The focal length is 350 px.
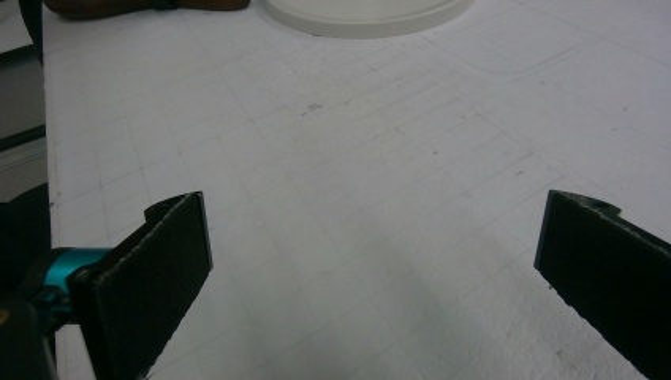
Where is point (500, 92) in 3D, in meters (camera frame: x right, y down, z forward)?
(0.106, -0.062, 0.220)

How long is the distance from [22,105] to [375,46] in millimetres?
1677

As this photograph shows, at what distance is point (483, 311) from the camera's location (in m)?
0.14

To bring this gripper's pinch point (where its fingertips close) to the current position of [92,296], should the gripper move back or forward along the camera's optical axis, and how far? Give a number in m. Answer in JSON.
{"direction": "back", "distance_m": 0.057}

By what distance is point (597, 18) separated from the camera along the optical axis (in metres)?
0.27

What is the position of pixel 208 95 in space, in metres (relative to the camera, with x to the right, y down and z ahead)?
(-0.091, -0.067, 0.245)

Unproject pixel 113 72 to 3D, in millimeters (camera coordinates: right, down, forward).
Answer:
(-179, -95, 276)

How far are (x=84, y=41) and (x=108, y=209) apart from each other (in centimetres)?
22.0

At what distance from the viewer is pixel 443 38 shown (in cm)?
26.5

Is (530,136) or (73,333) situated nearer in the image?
(73,333)

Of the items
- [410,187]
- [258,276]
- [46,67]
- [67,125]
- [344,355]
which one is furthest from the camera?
[46,67]

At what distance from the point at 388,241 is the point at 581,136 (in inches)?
5.07

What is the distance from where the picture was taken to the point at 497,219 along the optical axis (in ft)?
0.53

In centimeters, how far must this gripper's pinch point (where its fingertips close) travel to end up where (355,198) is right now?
6.5

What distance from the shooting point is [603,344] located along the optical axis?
0.412 ft

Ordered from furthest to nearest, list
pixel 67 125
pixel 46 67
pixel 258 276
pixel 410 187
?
pixel 46 67, pixel 67 125, pixel 410 187, pixel 258 276

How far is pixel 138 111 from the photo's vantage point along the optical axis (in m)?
0.24

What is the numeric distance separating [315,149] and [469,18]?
18.8cm

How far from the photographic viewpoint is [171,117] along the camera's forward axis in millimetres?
232

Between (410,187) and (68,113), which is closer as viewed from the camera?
(410,187)

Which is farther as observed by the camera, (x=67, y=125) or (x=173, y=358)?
(x=67, y=125)

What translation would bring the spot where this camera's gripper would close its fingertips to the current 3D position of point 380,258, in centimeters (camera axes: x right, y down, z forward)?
(1.2, 2.5, 4.3)

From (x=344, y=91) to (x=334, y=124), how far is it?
0.03 metres

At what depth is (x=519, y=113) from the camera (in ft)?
0.68

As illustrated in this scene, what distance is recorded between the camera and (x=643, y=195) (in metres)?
0.16

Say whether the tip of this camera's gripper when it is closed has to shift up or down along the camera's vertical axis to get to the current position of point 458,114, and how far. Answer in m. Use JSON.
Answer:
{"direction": "up", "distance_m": 0.052}

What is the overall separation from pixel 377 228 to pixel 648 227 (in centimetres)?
12.0
